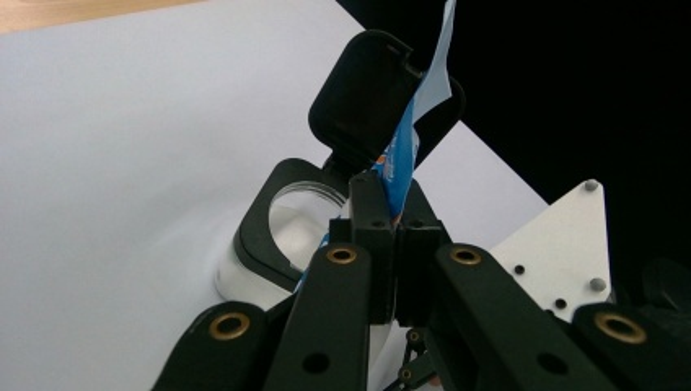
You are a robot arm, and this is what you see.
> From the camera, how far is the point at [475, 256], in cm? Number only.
7.5
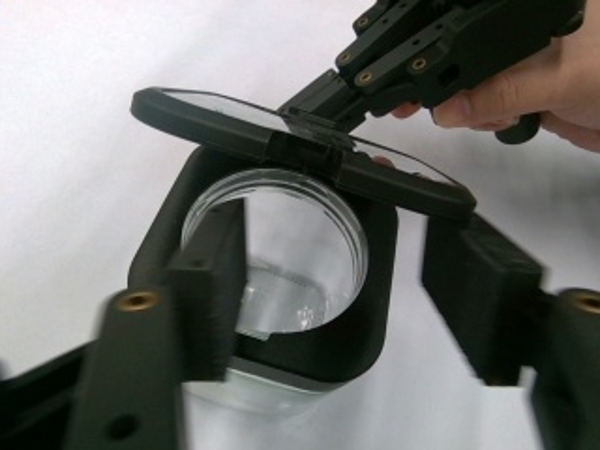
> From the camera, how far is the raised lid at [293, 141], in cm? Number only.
11.9
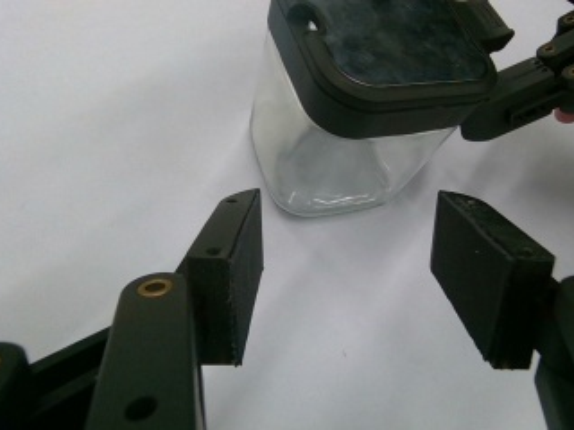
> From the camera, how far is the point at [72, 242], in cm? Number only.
16.4
